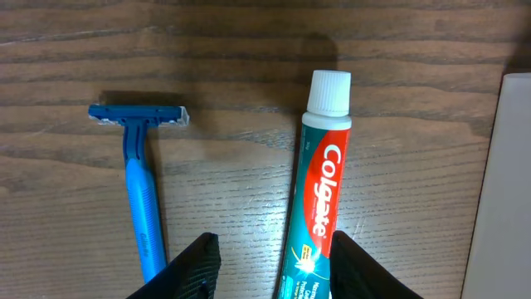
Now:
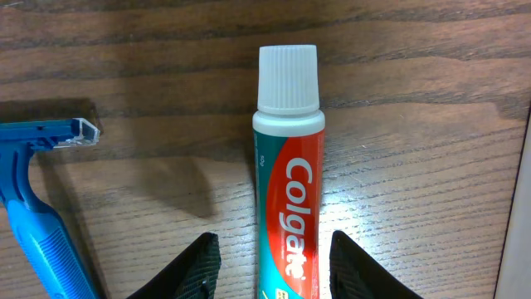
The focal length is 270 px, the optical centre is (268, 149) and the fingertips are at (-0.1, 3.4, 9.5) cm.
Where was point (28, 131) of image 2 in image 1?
[150, 112]
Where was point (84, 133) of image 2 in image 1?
[183, 117]
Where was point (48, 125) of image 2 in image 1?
[162, 109]
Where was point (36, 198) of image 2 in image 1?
[145, 160]
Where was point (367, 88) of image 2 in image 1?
[380, 104]
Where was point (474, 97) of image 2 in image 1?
[454, 118]
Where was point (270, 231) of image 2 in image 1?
[306, 197]
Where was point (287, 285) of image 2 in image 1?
[312, 241]
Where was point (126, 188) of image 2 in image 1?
[198, 162]
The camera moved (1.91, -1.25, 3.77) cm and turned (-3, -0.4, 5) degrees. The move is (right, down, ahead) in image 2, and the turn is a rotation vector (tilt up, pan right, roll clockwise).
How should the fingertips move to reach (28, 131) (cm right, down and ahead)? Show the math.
Same point in image 1: (150, 112)
Lens distortion: small
Without the rotation = (150, 112) rotated by (3, 0.4, -5) degrees = (148, 108)
Parallax in x = 148 - 28 = 120 px
Pixels from centre = 148 - 268 = -120 px
Depth = (focal length × move right - pixels from centre × move ahead) / parallax = (270 × 1.91 - (-120) × 3.77) / 120 = (515.7 - (-452.4)) / 120 = 968.1 / 120 = 8.1 cm
Right of the camera = (x - centre x) × depth / focal length = (28 - 268) × 8.1 / 270 = -7.2 cm
Down from the camera = (y - centre y) × depth / focal length = (131 - 149) × 8.1 / 270 = -0.5 cm
Offset = (right, down, depth) - fingertips = (-7.2, -0.5, 8.1) - (-0.1, 3.4, 9.5) = (-7.1, -3.9, -1.4) cm
Would closing now pinch that exact spot? no
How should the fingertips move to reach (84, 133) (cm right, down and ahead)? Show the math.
Same point in image 1: (183, 117)
Lens distortion: small
Without the rotation = (183, 117) rotated by (3, 0.4, -5) degrees = (181, 110)
Parallax in x = 181 - 84 = 97 px
Pixels from centre = 181 - 268 = -87 px
Depth = (focal length × move right - pixels from centre × move ahead) / parallax = (270 × 1.91 - (-87) × 3.77) / 97 = (515.7 - (-327.99)) / 97 = 843.69 / 97 = 8.7 cm
Right of the camera = (x - centre x) × depth / focal length = (84 - 268) × 8.7 / 270 = -5.9 cm
Down from the camera = (y - centre y) × depth / focal length = (133 - 149) × 8.7 / 270 = -0.5 cm
Offset = (right, down, depth) - fingertips = (-5.9, -0.5, 8.7) - (-0.1, 3.4, 9.5) = (-5.8, -3.9, -0.8) cm
Would closing now pinch that exact spot? no
